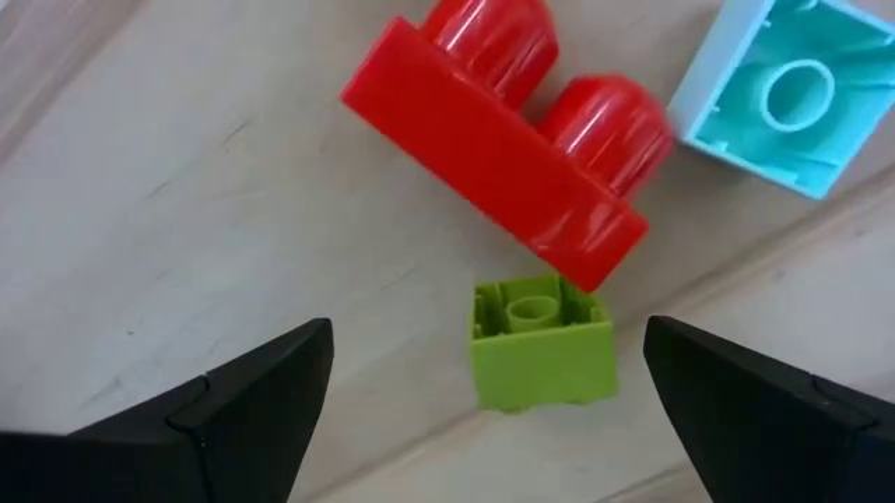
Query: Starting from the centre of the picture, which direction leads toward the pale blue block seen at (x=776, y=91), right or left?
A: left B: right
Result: B
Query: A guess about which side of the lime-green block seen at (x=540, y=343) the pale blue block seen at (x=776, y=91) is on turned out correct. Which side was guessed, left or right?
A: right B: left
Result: A
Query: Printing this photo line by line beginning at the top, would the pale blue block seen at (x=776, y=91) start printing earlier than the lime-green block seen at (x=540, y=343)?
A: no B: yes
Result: B
